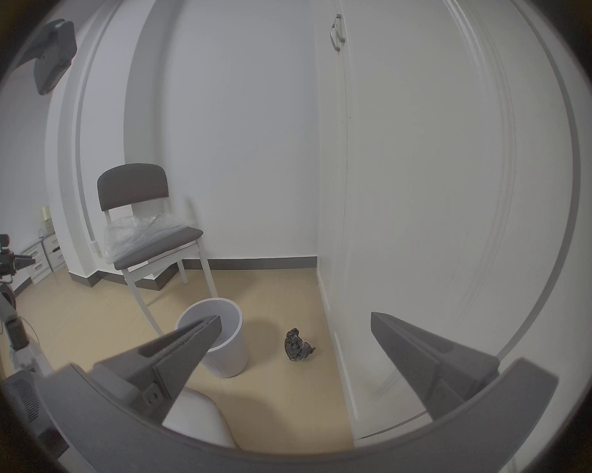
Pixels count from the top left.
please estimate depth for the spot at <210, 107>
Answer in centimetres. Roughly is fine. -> 74 centimetres
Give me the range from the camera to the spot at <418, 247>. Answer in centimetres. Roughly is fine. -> 17 centimetres
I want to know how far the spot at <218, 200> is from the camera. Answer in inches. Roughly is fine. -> 38 inches
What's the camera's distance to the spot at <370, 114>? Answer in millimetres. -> 230 millimetres
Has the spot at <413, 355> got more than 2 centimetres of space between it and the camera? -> yep
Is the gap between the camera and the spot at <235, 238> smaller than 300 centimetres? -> yep
